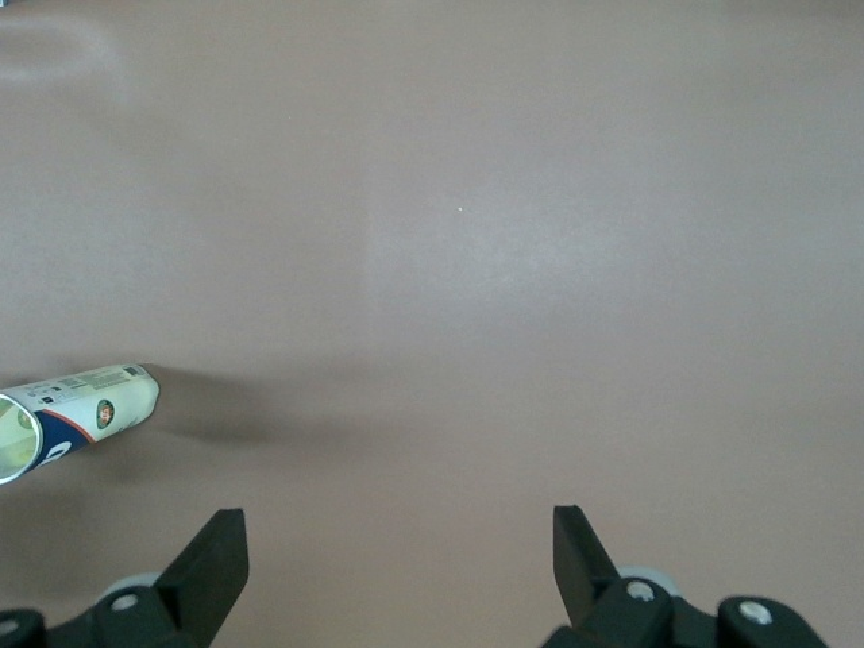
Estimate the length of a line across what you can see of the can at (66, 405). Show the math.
True size ≈ 6.9 cm
Endpoints: (54, 378), (84, 446)
Size in pixels = √((84 − 54)² + (446 − 378)²) = 74 px
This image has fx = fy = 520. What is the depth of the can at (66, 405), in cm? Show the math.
Distance = focal length × true size ÷ size in pixels = 520 × 6.9 ÷ 74 = 48.5 cm
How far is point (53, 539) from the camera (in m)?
0.628
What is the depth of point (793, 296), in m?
0.634
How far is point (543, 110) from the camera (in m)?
0.613
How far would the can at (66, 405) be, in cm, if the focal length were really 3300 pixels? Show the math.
Distance = focal length × true size ÷ size in pixels = 3300 × 6.9 ÷ 74 = 307.7 cm
